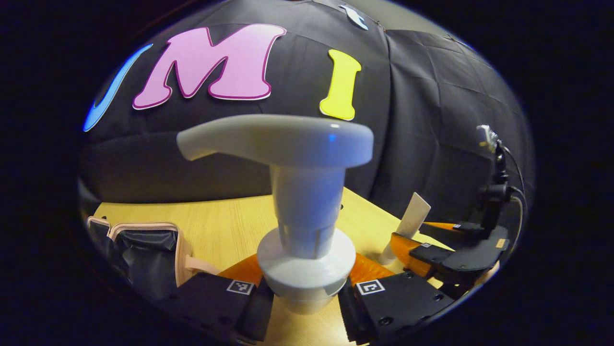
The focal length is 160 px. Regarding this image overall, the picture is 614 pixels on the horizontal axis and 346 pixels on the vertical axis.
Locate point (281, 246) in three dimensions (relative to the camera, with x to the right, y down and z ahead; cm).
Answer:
(-1.4, 4.4, 7.6)

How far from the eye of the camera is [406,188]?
1.966ft

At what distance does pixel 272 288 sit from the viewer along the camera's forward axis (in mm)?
70

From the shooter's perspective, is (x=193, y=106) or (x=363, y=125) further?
(x=363, y=125)

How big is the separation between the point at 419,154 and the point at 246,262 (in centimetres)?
72.9

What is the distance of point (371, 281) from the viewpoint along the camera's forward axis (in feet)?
0.217

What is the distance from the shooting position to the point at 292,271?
64 millimetres

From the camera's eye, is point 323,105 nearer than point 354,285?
No

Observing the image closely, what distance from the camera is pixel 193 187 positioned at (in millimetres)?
345

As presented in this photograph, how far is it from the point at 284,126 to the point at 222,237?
347mm

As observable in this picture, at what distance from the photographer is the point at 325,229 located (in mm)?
62

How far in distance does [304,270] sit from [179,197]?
0.470 m

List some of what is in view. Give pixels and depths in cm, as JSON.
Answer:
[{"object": "white plastic pump bottle", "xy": [300, 211], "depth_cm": 5.5}]

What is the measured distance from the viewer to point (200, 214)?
0.335 metres

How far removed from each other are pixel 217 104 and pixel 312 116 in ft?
0.837

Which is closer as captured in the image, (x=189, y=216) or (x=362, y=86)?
(x=189, y=216)

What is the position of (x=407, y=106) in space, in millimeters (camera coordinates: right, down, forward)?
(446, -351, 507)

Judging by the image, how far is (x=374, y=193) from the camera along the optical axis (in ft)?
2.334
